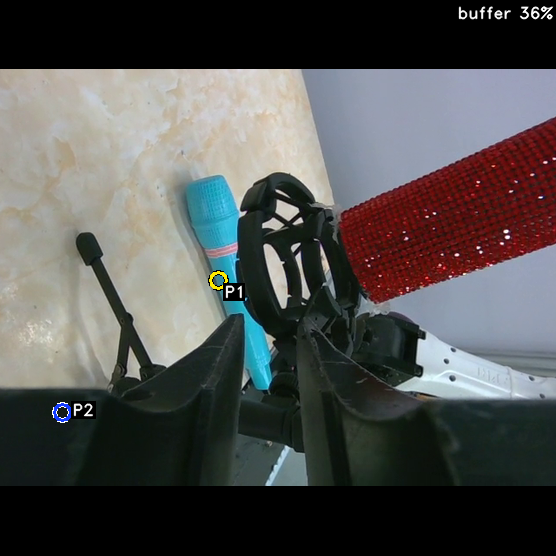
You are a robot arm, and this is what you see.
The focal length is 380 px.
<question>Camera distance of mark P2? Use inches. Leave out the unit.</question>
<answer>1.3</answer>
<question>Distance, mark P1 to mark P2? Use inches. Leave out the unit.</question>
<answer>13.3</answer>
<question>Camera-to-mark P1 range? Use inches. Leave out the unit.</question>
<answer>14.5</answer>
